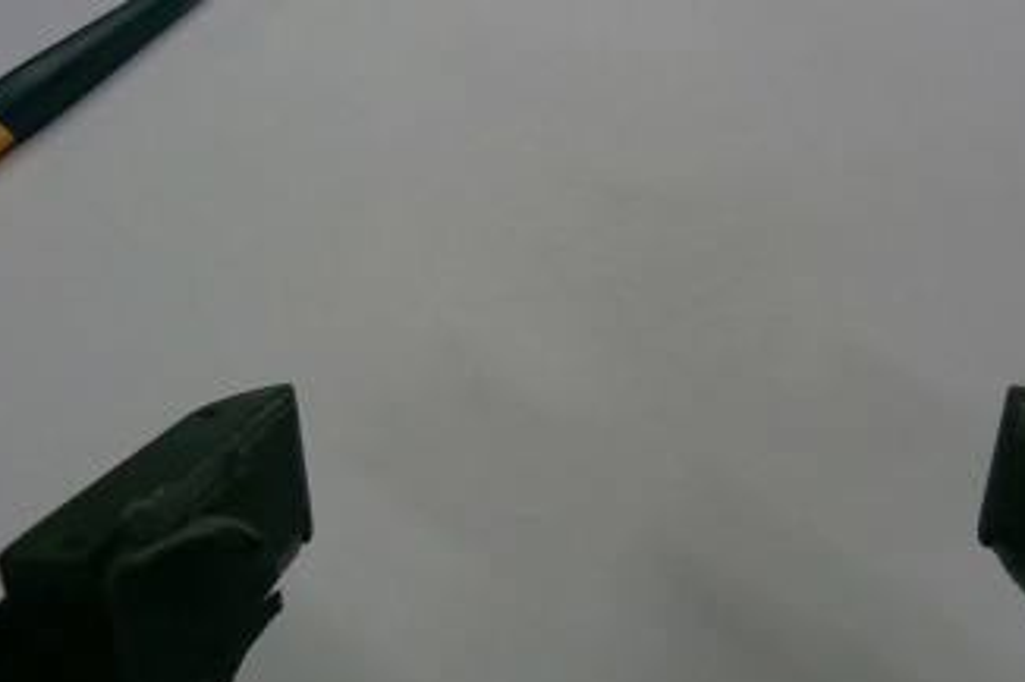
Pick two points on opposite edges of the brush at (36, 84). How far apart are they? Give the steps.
Real span ~ 2.2 cm
Endpoints: (22, 65), (59, 115)
Apparent span = sqrt((59 - 22)**2 + (115 - 65)**2) = 62 px
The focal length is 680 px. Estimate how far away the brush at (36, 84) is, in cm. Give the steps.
Distance = focal length * real span / apparent span = 680 * 2.2 / 62 = 24.1 cm
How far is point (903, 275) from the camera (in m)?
0.186
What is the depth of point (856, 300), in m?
0.184
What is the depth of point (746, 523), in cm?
16.2
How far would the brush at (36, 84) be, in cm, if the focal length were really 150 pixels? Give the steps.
Distance = focal length * real span / apparent span = 150 * 2.2 / 62 = 5.3 cm
